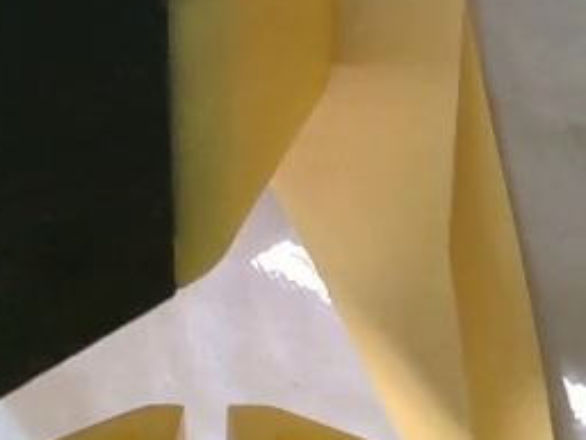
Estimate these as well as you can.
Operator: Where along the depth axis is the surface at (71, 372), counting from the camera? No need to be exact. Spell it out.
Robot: one hundred fifty-two millimetres
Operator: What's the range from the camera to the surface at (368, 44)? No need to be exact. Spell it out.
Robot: one hundred ten millimetres
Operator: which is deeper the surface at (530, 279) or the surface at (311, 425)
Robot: the surface at (530, 279)
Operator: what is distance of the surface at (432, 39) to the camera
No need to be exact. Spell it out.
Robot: one hundred six millimetres
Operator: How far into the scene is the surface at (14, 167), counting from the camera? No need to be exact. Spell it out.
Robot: sixty millimetres
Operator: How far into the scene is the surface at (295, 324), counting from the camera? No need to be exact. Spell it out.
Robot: one hundred twenty-seven millimetres
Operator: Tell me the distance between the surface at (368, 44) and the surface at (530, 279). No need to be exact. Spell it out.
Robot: thirty-four millimetres
